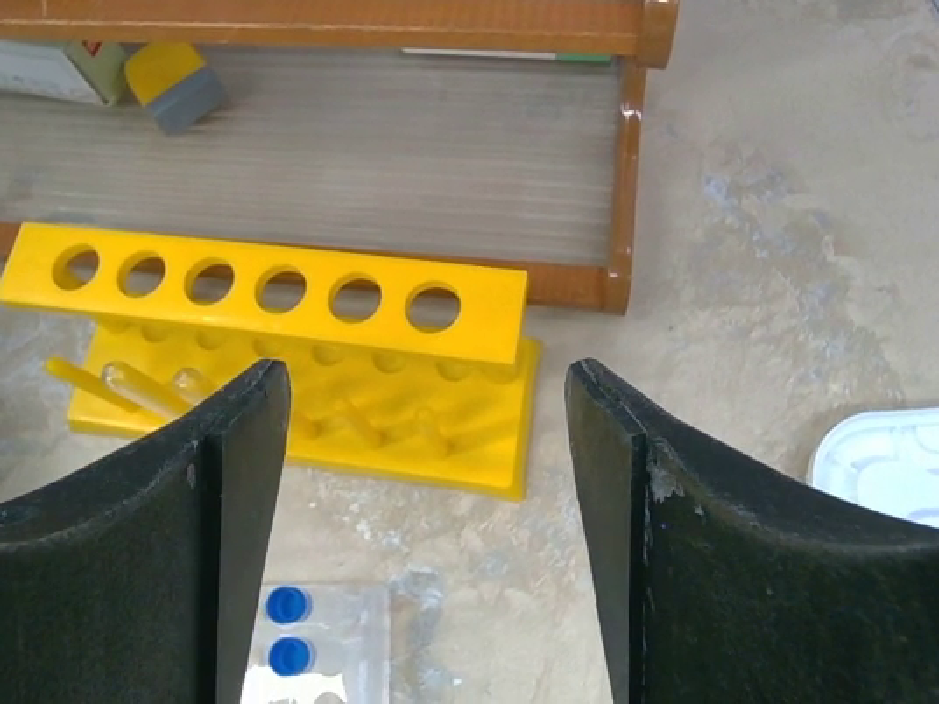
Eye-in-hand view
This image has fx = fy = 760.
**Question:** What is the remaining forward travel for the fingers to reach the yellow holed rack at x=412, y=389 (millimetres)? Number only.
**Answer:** 111

